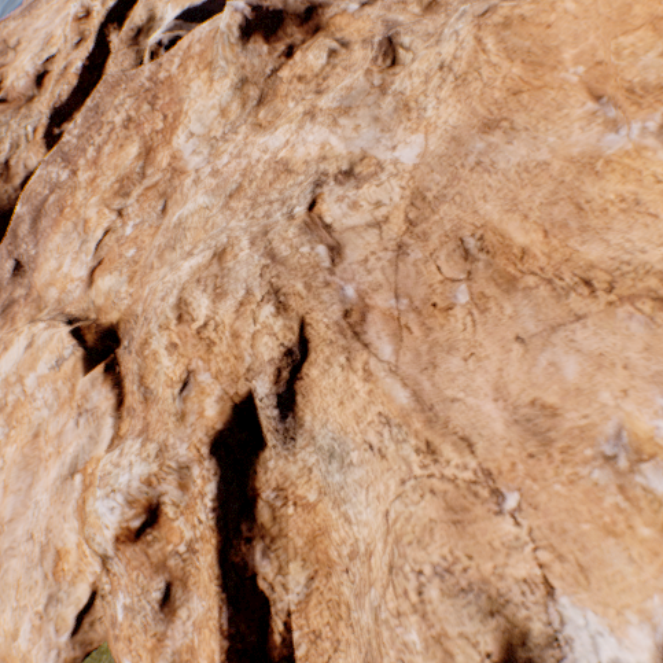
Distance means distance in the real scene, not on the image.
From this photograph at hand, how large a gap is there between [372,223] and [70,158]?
2217 cm

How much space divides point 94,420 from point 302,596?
1060 centimetres

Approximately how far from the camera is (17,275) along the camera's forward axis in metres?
25.6

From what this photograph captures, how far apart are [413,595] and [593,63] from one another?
15.8 m

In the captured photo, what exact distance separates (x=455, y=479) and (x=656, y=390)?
5018 millimetres

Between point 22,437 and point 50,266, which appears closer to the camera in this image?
point 22,437

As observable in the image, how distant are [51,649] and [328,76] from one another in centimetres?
2542

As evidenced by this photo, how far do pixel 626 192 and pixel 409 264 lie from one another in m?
6.39

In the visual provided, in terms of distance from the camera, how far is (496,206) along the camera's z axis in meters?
13.8

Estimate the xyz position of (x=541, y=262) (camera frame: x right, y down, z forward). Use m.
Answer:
(6.19, -2.03, 12.78)

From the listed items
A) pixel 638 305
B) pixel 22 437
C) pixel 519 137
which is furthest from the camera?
pixel 22 437

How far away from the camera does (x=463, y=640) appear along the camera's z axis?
9.04 meters

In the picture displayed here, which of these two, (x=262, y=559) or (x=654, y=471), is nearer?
(x=654, y=471)

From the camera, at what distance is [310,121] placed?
19.1 m

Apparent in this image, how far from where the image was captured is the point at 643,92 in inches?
496

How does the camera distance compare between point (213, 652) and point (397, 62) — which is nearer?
point (213, 652)

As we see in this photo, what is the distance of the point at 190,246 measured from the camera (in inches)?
782

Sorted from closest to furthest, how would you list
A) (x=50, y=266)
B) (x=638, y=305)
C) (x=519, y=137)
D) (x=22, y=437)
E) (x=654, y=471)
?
(x=654, y=471), (x=638, y=305), (x=519, y=137), (x=22, y=437), (x=50, y=266)

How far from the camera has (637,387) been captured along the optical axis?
33.0 feet

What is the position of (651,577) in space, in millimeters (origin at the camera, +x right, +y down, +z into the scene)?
(6049, 4633, 8289)

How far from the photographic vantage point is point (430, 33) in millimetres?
18194

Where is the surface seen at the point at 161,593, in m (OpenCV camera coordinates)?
(-5.17, 7.97, 13.64)

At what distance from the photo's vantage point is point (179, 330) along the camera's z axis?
15.5 metres
